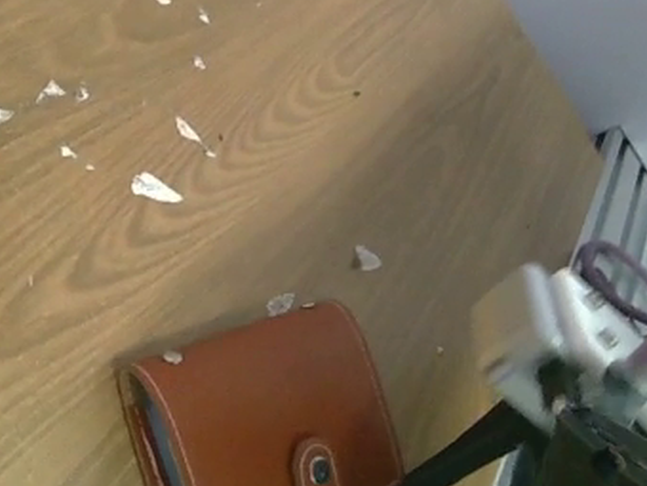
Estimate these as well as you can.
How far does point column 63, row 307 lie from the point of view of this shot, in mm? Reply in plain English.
Along the camera's viewing axis, point column 63, row 307 is 230 millimetres out.
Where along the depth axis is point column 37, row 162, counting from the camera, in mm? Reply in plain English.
The estimated depth of point column 37, row 162 from the camera is 238 millimetres.
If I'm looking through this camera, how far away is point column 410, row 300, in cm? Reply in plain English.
Point column 410, row 300 sits 37.2 centimetres from the camera.
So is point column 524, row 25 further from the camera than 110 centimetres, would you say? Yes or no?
no
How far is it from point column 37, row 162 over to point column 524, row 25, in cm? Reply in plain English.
Point column 37, row 162 and point column 524, row 25 are 51.8 centimetres apart.
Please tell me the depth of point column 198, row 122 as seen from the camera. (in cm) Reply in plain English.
Relative to the camera, point column 198, row 122 sits at a depth of 30.1 centimetres.
